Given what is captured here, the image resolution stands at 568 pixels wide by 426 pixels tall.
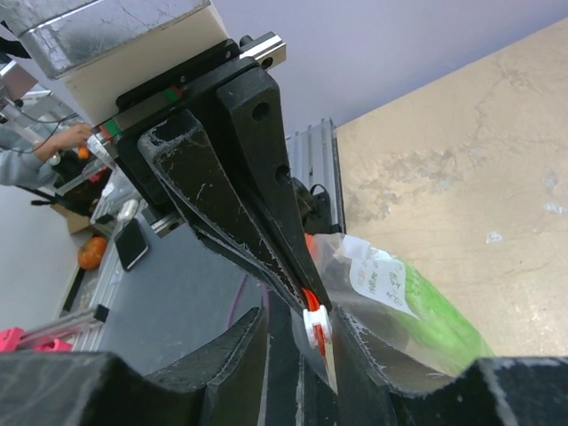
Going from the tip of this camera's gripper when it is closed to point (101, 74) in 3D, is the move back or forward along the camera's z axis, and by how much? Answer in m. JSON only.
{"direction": "back", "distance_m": 0.026}

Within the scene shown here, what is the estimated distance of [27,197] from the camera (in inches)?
103.78

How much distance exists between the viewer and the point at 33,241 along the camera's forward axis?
2.57 metres

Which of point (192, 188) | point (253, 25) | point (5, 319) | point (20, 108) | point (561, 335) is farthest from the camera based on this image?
point (5, 319)

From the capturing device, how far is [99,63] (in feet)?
0.38

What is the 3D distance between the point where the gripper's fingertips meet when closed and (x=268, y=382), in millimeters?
372

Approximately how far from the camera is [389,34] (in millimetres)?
623

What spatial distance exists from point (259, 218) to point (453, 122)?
0.50 metres

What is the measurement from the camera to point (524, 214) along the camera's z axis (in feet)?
1.39

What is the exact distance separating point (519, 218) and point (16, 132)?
150.7 cm

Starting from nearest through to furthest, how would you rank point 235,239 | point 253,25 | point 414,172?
point 235,239, point 414,172, point 253,25

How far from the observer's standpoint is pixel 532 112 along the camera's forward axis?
19.63 inches

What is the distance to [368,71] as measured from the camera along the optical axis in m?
0.67

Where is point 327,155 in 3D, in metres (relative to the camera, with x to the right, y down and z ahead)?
(0.077, -0.102, 0.686)

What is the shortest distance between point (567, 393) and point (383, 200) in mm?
542

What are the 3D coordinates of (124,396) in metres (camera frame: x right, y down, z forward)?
(-0.014, 0.016, 0.035)

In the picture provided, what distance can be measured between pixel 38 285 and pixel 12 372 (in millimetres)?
2953

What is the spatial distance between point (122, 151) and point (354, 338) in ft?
0.32

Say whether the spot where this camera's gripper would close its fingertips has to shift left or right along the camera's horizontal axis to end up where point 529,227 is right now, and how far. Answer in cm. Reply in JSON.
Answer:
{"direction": "right", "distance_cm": 26.6}

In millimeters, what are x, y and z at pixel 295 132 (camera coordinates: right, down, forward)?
(23, -163, 787)

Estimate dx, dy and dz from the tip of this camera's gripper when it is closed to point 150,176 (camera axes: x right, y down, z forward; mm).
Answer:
(-58, -53, 11)

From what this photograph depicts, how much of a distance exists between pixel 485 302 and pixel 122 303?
65.2cm

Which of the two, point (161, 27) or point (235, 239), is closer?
point (161, 27)

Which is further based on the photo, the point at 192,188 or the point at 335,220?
the point at 335,220

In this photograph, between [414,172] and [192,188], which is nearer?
[192,188]

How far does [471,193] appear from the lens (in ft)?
1.57

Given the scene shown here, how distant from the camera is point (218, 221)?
157 millimetres
